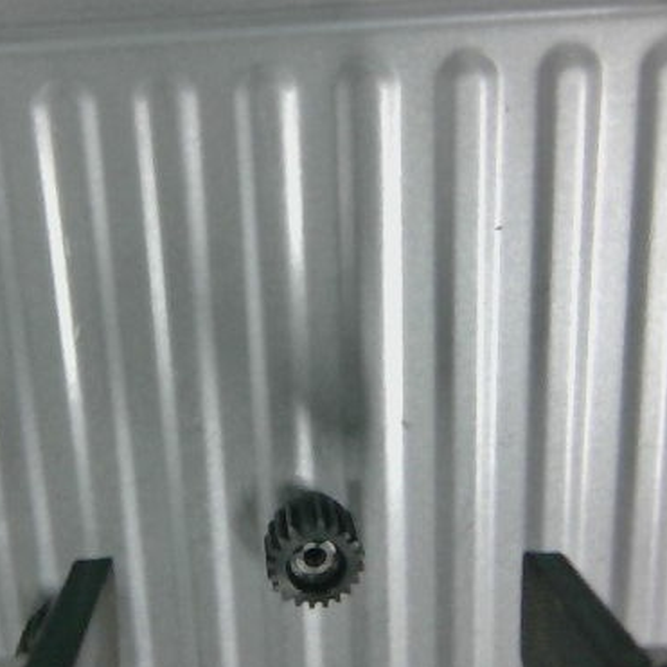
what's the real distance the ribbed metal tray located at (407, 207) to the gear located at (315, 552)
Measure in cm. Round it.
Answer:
8 cm
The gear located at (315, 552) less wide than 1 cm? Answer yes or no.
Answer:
no
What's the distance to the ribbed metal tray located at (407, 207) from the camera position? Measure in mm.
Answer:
Somewhere near 171 mm.
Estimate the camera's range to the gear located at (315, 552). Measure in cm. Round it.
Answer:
Roughly 18 cm from the viewpoint.
